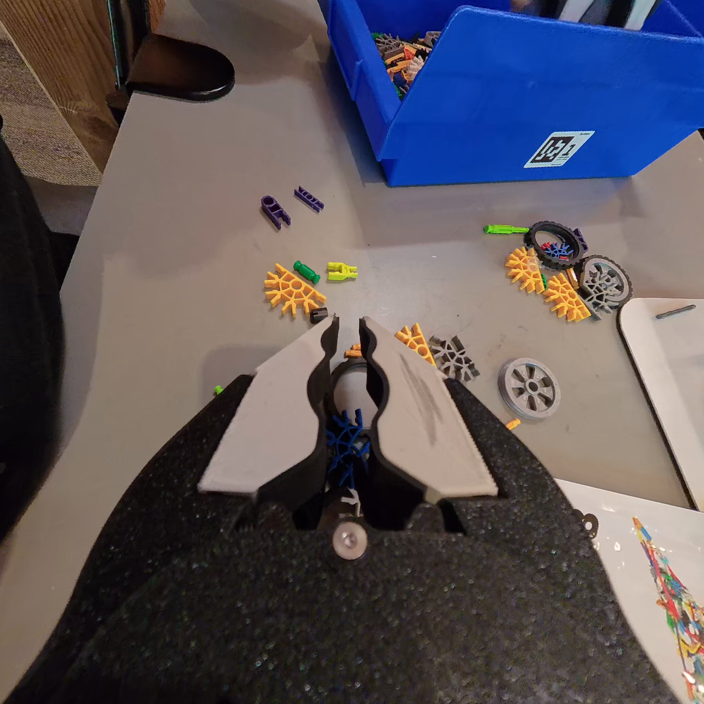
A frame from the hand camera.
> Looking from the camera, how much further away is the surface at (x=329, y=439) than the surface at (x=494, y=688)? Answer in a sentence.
The gap is 111 mm.
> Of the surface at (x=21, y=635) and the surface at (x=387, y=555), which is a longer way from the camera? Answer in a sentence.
The surface at (x=21, y=635) is farther.
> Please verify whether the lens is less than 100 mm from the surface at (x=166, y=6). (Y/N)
N
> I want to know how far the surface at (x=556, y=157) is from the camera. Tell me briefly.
Depth: 241 mm.
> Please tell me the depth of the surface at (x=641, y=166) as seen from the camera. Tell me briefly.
About 280 mm.
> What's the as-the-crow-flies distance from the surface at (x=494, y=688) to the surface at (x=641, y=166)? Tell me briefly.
Best guess: 415 mm.
